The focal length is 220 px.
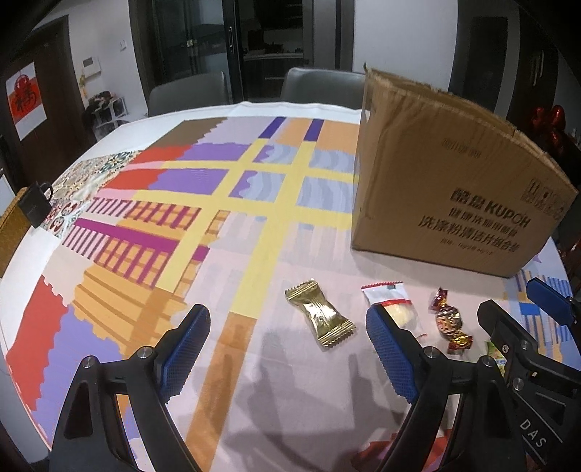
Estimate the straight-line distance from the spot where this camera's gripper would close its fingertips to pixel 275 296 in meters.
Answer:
0.056

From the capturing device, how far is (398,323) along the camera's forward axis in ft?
0.508

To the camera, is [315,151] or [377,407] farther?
[315,151]

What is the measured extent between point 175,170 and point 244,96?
1.344 metres

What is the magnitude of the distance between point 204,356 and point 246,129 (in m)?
0.424

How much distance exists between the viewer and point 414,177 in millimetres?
132

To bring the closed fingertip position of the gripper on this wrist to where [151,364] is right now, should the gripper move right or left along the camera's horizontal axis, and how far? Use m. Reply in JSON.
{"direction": "left", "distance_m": 0.048}

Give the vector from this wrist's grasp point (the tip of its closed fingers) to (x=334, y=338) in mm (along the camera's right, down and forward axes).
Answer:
(35, 33, 23)

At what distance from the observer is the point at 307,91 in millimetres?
531

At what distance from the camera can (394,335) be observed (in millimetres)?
82

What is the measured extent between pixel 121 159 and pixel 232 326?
1.699 feet

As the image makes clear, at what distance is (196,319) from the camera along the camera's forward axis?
0.308ft

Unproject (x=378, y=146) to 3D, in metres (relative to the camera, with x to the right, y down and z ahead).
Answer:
(0.059, -0.066, 0.127)

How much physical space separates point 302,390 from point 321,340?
0.041 metres

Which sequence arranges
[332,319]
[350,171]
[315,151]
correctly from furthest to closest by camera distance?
[315,151] > [350,171] > [332,319]

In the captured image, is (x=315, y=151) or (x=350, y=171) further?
(x=315, y=151)

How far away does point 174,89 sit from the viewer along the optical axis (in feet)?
2.041

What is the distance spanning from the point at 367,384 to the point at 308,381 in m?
0.045

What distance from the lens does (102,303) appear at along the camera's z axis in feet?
0.580

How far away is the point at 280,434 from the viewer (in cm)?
11.5

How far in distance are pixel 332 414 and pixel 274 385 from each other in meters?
0.048

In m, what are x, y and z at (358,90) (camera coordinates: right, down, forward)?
(0.200, -0.446, 0.500)

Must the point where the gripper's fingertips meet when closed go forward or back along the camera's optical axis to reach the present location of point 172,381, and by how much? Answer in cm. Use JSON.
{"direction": "back", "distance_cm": 6.8}

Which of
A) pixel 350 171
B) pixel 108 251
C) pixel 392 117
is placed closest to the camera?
pixel 392 117

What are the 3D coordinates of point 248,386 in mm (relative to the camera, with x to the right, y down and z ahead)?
(-29, 102, 139)

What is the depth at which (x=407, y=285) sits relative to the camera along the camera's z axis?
18.6cm

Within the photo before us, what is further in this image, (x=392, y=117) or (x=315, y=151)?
(x=315, y=151)
